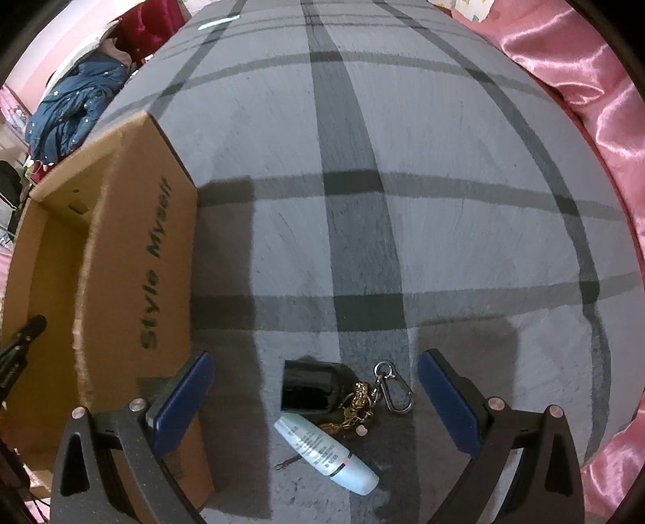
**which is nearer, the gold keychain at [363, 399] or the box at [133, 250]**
The box

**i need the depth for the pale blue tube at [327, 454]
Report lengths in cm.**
13.9 cm

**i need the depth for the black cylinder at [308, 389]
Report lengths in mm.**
149 mm

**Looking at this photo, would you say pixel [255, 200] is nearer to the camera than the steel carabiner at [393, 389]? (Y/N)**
N

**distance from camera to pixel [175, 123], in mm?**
269 mm

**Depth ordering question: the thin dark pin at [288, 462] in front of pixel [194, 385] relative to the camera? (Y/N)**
N

